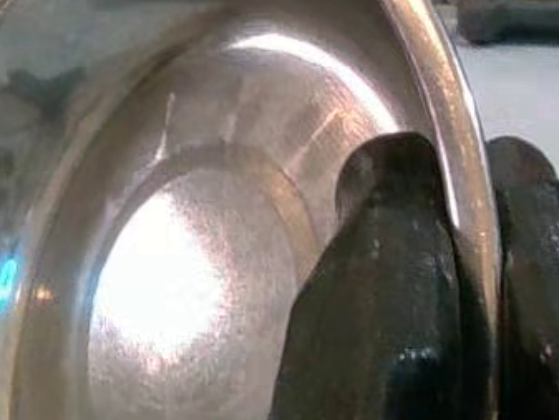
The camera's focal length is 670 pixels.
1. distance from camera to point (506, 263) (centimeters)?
6.7 cm
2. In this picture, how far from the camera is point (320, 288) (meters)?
0.066 m
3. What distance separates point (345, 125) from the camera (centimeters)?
13.0 cm
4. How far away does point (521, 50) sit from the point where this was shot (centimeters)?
51.5 cm
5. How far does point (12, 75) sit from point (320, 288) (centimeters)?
13.4 cm
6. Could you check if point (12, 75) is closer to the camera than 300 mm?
yes
